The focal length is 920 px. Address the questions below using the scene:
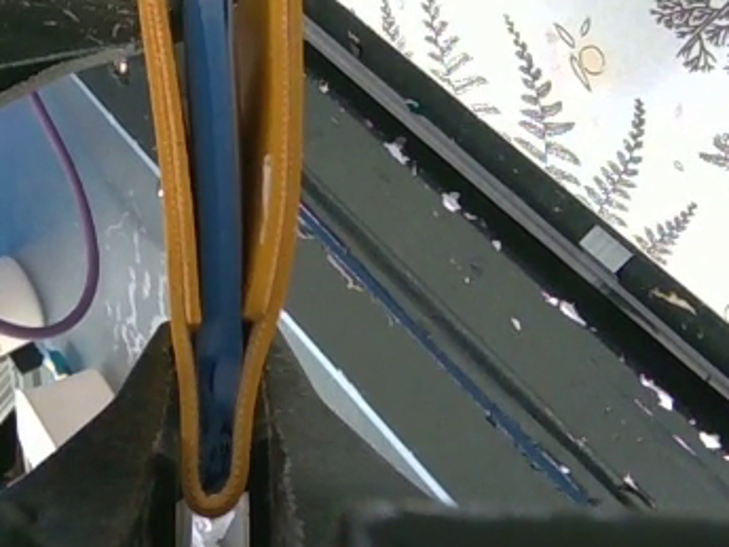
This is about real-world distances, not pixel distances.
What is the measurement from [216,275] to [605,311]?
0.628 feet

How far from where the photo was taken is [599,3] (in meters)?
0.230

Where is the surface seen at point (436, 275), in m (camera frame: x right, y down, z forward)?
(0.024, 0.000, 0.324)

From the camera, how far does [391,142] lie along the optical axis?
31.2 centimetres

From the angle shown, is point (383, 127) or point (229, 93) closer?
point (229, 93)

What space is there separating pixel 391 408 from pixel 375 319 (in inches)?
1.60

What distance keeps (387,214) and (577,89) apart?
0.098 meters

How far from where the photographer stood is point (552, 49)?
246 millimetres

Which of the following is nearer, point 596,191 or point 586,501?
point 596,191

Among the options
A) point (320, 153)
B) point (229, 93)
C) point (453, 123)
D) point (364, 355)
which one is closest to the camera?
point (229, 93)

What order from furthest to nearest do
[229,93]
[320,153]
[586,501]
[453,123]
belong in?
[320,153] → [586,501] → [453,123] → [229,93]

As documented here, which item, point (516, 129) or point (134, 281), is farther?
point (134, 281)

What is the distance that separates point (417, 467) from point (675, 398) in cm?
13.6

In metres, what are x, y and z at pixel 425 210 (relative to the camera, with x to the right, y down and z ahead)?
(0.019, -0.022, 0.312)

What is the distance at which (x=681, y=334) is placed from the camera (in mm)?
261

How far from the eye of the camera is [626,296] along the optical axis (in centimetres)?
27.0

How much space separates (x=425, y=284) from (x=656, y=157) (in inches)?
4.32

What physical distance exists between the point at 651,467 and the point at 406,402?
4.11 inches

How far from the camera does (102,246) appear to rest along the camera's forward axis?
0.562m

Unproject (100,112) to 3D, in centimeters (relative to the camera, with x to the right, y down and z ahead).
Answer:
(-14.2, -8.7, 47.5)

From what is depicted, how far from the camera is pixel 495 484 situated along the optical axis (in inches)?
13.52

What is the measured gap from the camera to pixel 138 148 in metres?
0.457

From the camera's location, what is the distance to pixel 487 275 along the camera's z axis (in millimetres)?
303
